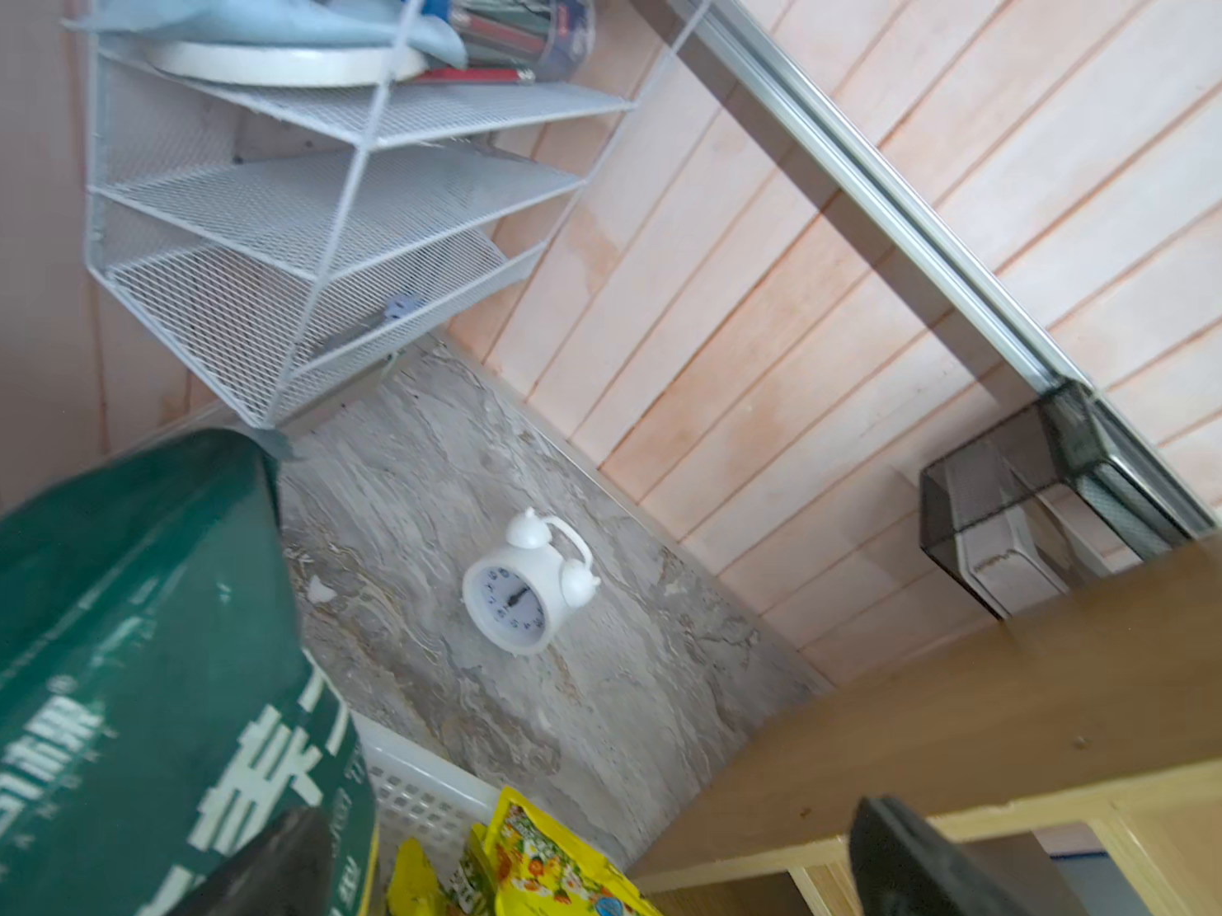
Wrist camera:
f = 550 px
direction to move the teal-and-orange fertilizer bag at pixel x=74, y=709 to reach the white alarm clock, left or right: right
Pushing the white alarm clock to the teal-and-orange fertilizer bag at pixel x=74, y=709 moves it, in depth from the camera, closer
